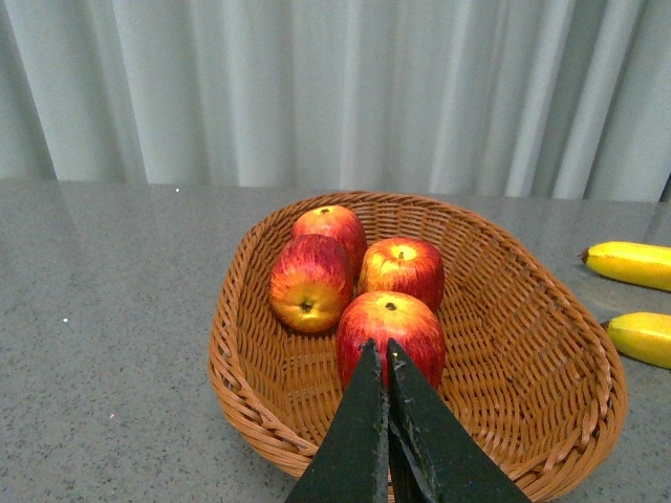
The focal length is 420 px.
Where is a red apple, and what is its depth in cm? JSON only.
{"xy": [381, 314], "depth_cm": 24.6}
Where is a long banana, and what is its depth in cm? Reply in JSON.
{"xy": [640, 334], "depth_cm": 31.6}
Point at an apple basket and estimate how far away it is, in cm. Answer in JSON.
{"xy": [535, 387], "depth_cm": 26.5}
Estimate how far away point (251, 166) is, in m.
0.649
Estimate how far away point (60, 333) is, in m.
0.339
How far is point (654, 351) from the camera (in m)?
0.313
